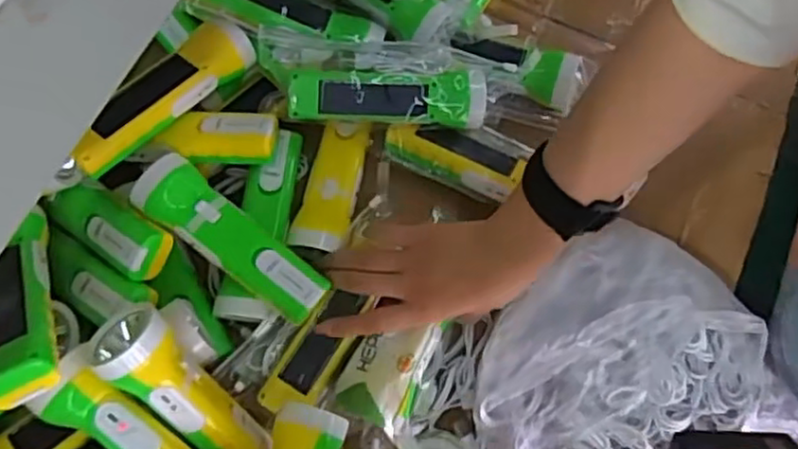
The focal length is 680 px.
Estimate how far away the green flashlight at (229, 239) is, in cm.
54.4
